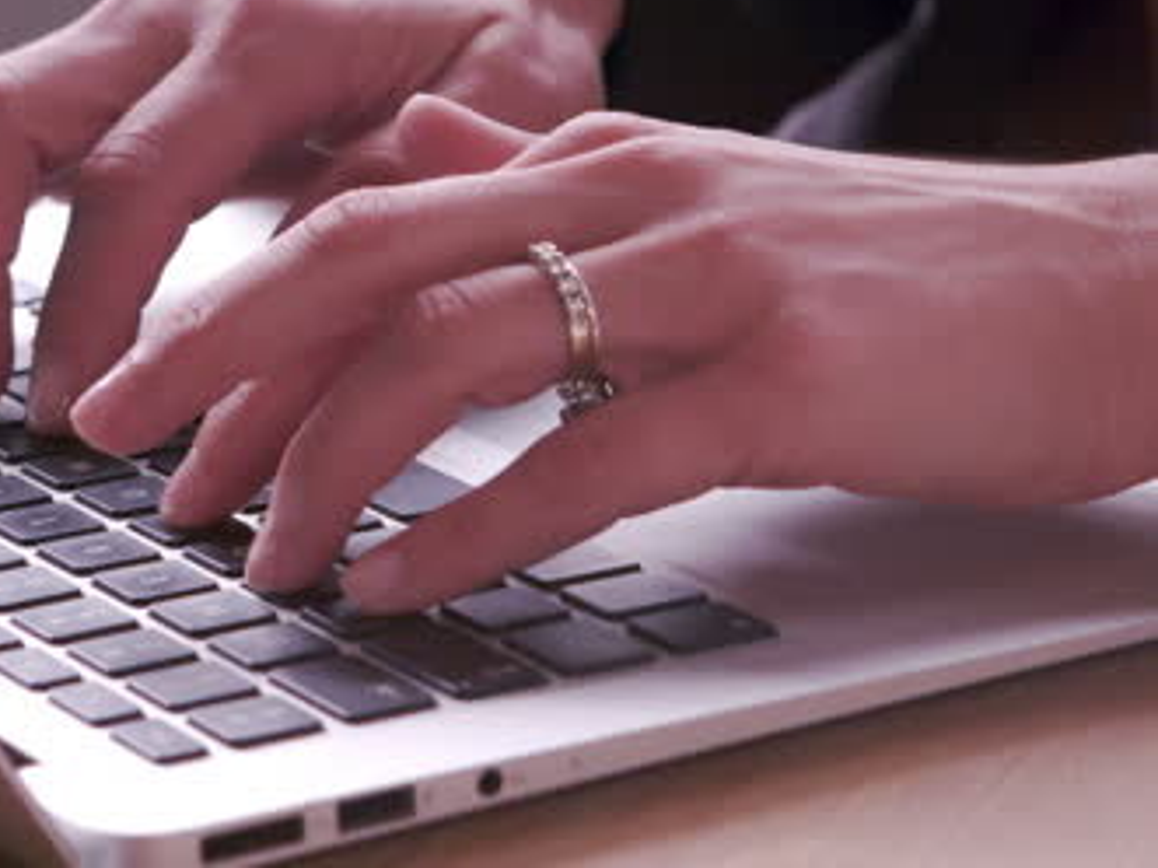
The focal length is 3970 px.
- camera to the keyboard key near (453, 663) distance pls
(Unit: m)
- 0.537 meters
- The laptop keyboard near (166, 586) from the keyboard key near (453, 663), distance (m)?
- 0.051 meters
